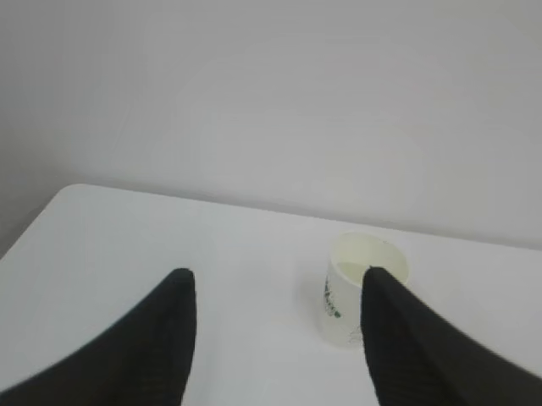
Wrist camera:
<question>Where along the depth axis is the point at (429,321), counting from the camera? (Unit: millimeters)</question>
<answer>86 mm</answer>
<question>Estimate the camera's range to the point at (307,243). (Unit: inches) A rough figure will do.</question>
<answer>24 in</answer>
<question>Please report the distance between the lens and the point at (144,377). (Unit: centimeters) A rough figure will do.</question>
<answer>8 cm</answer>
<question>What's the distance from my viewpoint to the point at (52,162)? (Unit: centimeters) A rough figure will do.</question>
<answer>66 cm</answer>
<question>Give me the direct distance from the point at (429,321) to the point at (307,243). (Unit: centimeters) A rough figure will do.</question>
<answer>52 cm</answer>
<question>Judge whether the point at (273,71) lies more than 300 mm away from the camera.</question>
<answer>Yes</answer>
